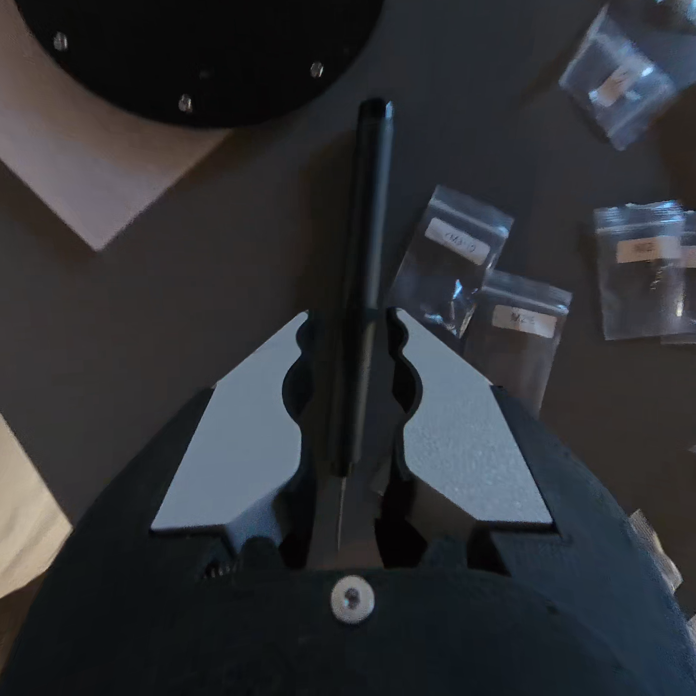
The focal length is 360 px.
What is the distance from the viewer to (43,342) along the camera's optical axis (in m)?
0.162

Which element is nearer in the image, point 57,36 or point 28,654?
point 28,654

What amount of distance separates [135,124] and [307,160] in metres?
0.076

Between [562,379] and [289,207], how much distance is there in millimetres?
148

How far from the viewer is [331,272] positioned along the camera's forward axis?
165 mm

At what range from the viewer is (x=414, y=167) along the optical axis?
0.549 feet

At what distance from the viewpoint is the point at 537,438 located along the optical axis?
0.258ft

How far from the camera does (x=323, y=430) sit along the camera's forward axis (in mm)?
164

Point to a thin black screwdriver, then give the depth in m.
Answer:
[370, 202], 0.152 m

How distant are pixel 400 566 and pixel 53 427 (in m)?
0.163

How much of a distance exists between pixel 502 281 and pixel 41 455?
0.712 feet

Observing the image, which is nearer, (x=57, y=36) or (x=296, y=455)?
(x=296, y=455)

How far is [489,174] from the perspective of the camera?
168 mm

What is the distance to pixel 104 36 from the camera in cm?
15.4

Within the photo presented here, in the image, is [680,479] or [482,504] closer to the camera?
[482,504]

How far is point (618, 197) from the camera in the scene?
0.168 meters

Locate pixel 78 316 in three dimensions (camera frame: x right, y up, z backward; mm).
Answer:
(-117, 14, -163)

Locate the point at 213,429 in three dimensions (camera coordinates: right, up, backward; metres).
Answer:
(-0.030, -0.018, -0.083)
